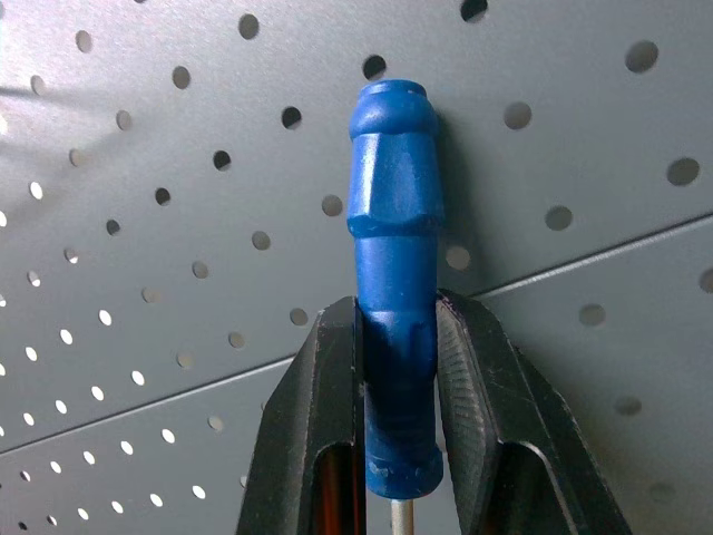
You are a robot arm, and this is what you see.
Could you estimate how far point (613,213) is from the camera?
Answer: 104 mm
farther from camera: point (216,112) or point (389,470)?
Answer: point (216,112)
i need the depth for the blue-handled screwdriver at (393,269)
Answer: 89 mm
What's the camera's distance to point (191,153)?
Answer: 134 mm
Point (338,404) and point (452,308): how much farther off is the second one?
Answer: 21 mm
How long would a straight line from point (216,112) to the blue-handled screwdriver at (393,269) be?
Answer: 77 mm
